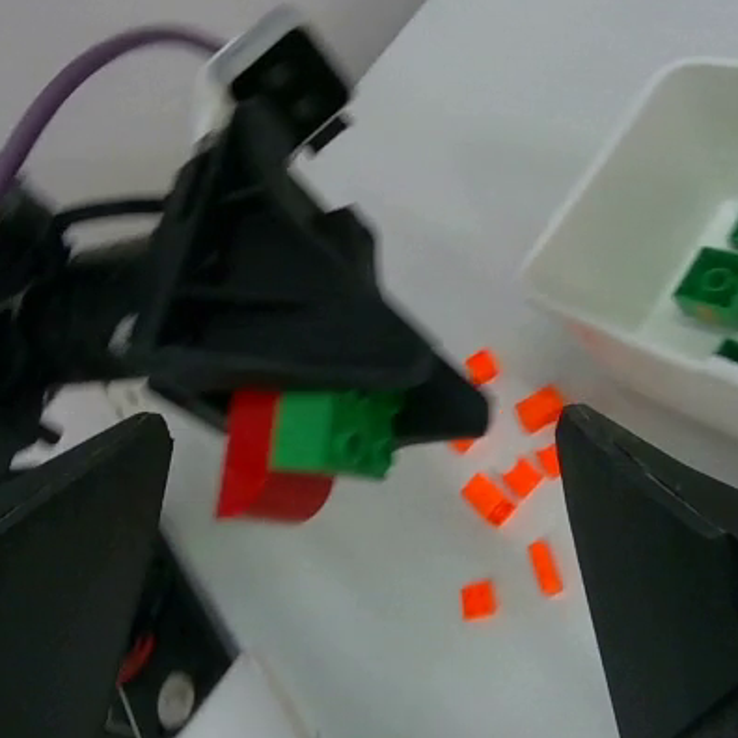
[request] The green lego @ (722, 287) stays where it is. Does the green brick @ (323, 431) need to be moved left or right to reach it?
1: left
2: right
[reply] 2
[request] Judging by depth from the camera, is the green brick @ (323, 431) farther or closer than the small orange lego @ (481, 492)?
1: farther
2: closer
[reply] 2
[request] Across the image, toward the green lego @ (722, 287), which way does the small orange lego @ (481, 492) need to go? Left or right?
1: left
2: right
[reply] 2
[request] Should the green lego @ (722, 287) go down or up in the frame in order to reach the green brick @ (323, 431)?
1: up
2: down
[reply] 2
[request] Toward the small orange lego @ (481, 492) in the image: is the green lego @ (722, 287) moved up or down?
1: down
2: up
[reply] 1
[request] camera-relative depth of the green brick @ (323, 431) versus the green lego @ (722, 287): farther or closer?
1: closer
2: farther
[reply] 1
